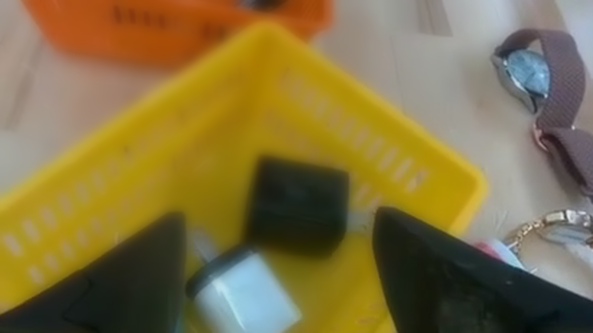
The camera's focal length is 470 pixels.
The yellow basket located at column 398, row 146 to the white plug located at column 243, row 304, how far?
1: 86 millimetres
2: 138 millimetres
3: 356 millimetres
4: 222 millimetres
1
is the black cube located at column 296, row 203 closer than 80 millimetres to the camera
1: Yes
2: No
2
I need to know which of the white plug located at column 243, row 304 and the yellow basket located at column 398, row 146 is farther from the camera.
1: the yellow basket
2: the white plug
1
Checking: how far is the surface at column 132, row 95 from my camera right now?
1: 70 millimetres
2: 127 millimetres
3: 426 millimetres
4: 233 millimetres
4
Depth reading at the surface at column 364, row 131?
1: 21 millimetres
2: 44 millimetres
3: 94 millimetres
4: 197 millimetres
4
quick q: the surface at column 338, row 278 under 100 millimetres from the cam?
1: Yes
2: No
2
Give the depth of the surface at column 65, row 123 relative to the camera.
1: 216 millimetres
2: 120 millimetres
1
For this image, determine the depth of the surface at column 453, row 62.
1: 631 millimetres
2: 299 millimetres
2
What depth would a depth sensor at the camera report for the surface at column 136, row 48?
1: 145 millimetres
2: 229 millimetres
2
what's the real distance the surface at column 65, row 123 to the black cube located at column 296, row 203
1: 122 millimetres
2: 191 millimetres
1
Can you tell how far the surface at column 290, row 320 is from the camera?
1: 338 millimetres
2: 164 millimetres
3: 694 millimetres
2
